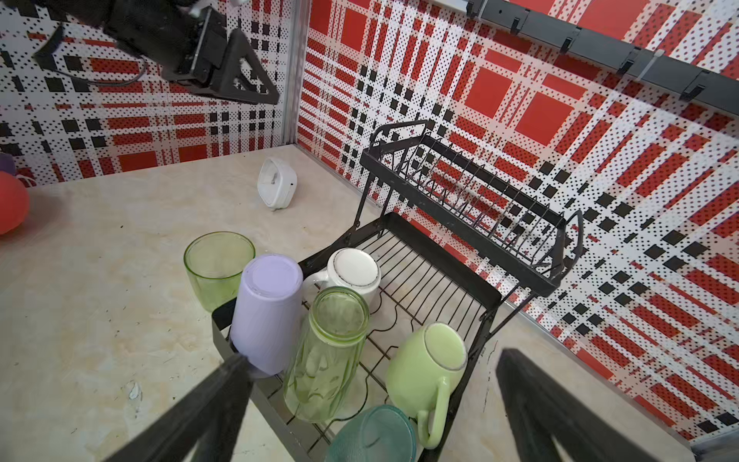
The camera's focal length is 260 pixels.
**Question:** Estimate the distance between the camera and point (412, 32).
**Answer:** 561 mm.

**Question:** Is point (622, 422) more remote from the camera than point (662, 102)?
**Answer:** Yes.

**Question:** I'd like the distance from the camera to point (614, 253).
**Answer:** 489 mm.

**Question:** Camera-to-point (645, 245) range?
**Answer:** 458 mm.

**Question:** Give me the range from the camera to point (647, 170).
**Answer:** 423 mm.

**Question:** Point (614, 253) from point (412, 32), distance?
**Answer:** 583 mm.

